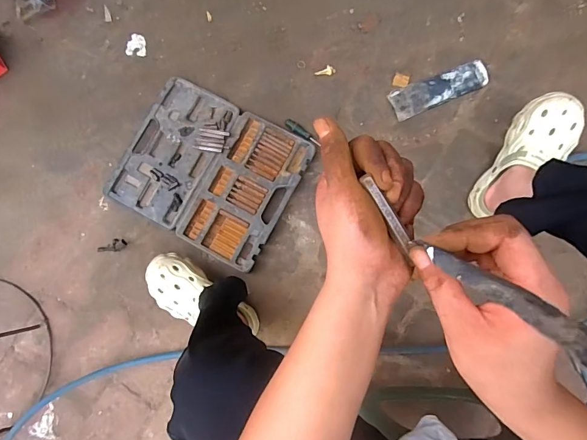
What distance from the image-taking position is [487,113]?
3.023 feet

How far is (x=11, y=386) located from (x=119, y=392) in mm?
261

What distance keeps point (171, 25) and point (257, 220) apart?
1.795 ft

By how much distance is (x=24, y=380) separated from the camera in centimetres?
80.2

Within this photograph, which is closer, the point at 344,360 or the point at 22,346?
the point at 344,360

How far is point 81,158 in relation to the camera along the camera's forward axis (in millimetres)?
876

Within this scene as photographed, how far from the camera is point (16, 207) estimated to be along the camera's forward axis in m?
0.848

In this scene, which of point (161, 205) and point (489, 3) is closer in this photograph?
point (161, 205)

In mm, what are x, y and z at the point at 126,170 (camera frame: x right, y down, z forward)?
(-395, -118, 848)

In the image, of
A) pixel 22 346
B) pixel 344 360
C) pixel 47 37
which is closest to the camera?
pixel 344 360

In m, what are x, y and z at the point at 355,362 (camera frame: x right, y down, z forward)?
(0.042, 0.101, 0.274)

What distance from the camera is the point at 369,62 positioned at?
0.920 m

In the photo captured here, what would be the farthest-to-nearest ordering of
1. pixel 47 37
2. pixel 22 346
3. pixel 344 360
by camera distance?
pixel 47 37, pixel 22 346, pixel 344 360

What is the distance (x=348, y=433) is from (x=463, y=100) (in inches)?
33.11

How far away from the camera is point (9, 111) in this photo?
2.904 ft

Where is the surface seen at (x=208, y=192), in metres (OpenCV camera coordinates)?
(-0.199, -0.064, 0.854)

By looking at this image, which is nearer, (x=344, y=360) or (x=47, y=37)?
(x=344, y=360)

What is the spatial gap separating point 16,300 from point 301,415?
2.817ft

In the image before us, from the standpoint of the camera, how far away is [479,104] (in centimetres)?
92.2

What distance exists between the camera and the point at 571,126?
0.763 metres

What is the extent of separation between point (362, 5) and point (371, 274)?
88.1 centimetres

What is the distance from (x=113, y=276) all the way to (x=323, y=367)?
2.336 feet

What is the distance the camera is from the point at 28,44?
0.889 metres
